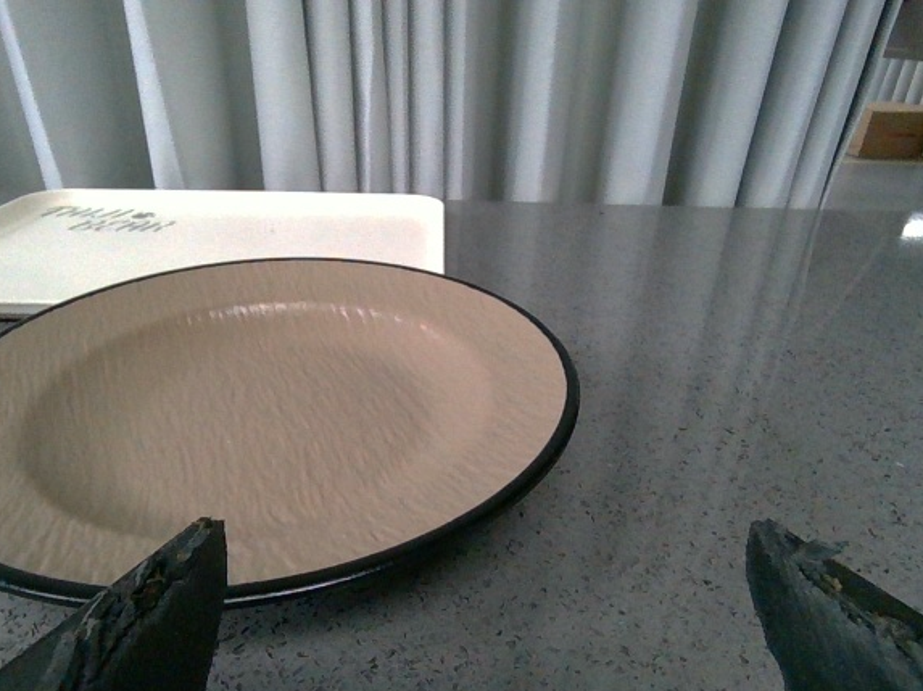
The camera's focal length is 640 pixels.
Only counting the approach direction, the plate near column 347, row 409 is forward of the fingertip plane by 14.7 cm.
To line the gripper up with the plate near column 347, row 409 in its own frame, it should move 3.9 cm left and 6.7 cm down.
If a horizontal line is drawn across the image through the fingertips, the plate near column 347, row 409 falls above it.
